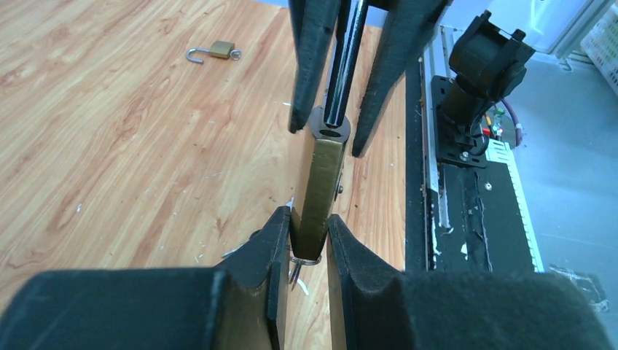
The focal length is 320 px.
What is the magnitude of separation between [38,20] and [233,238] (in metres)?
0.518

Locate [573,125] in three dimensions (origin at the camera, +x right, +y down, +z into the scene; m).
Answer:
(0.442, -0.091, 0.530)

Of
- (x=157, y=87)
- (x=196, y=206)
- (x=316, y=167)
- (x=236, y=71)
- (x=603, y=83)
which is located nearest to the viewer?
(x=316, y=167)

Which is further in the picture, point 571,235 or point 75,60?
point 75,60

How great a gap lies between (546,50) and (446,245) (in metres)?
0.585

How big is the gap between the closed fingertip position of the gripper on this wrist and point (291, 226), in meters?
0.024

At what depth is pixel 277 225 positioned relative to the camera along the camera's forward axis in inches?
4.76

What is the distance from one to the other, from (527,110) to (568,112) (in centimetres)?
8.3

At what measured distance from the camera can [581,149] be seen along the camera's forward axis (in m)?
0.493

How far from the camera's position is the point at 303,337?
0.930 feet

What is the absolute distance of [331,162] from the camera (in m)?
0.104

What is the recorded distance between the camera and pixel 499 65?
37.0cm

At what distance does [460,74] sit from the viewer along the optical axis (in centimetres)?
41.3

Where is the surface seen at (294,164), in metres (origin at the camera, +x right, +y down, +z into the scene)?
(-0.026, -0.018, 0.401)

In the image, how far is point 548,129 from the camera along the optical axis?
513 mm

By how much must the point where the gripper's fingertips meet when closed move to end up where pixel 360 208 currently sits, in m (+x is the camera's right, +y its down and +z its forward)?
(0.055, 0.018, 0.225)

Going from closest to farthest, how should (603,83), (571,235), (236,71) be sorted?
(571,235) < (236,71) < (603,83)

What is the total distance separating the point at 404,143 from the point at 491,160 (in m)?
0.128

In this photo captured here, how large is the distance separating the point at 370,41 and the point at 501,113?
0.898 ft

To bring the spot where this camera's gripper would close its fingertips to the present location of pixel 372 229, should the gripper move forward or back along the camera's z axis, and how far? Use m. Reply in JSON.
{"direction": "forward", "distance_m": 0.211}

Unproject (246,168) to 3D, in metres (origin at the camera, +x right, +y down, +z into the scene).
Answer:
(-0.083, -0.012, 0.387)

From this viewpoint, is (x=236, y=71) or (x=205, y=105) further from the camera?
(x=236, y=71)

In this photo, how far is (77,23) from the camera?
20.43 inches

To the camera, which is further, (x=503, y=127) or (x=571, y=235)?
(x=503, y=127)

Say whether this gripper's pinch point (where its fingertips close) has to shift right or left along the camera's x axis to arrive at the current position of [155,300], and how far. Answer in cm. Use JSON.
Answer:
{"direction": "left", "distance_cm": 1.6}

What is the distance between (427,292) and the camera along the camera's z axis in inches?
1.41

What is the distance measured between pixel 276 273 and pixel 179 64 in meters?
0.494
